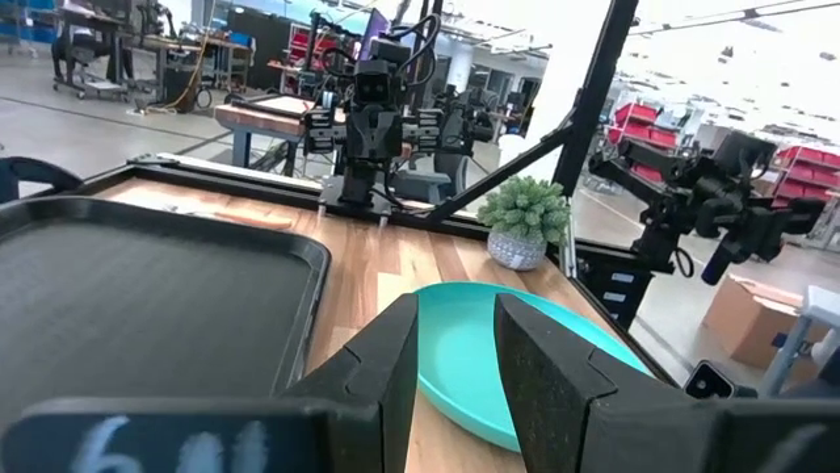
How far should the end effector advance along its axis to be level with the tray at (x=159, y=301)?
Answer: 257 mm forward.
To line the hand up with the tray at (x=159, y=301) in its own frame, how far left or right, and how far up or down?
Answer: Go 260 mm left and 135 mm down.
